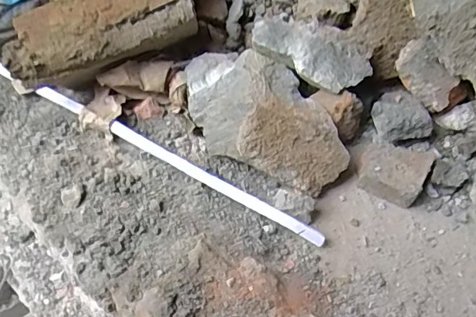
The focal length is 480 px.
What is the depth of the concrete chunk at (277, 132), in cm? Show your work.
Edges: (187, 85), (350, 154)
Physical span ≈ 20.3 cm
Span in pixels = √((350 − 187)² + (154 − 85)²) = 177 px
Distance = focal length × physical span / span in pixels = 480 × 20.3 / 177 = 55.1 cm
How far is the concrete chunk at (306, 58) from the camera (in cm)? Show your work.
Edges: (262, 18), (362, 81)
Physical span ≈ 13.3 cm
Span in pixels = √((362 − 262)² + (81 − 18)²) = 118 px
Distance = focal length × physical span / span in pixels = 480 × 13.3 / 118 = 54.1 cm
